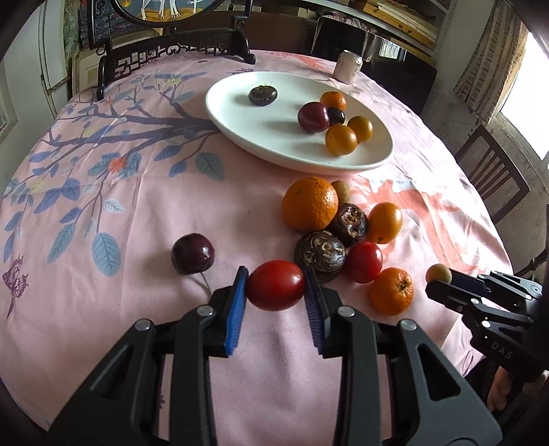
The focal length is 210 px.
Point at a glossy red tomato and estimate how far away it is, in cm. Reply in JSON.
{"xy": [275, 285], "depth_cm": 10.3}
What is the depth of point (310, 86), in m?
0.319
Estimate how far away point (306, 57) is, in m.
0.558
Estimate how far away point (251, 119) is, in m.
0.249
